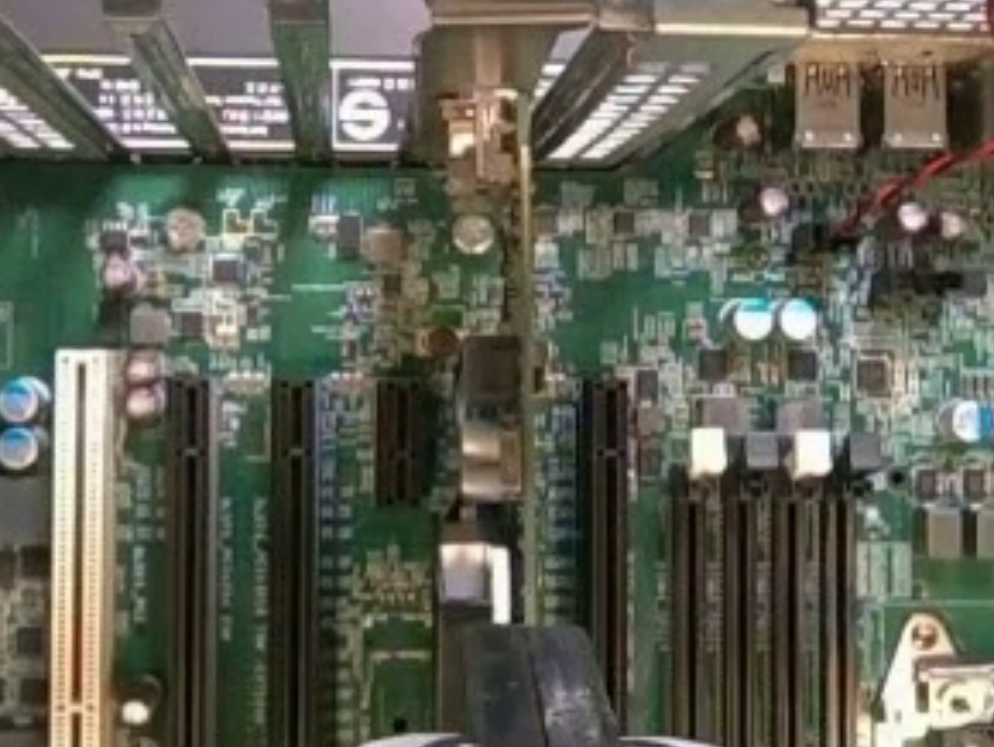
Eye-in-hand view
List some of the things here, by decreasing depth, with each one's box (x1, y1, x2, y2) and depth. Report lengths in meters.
- black memory slot: [665, 469, 706, 737], 0.273 m
- black memory slot: [576, 377, 631, 723], 0.266 m

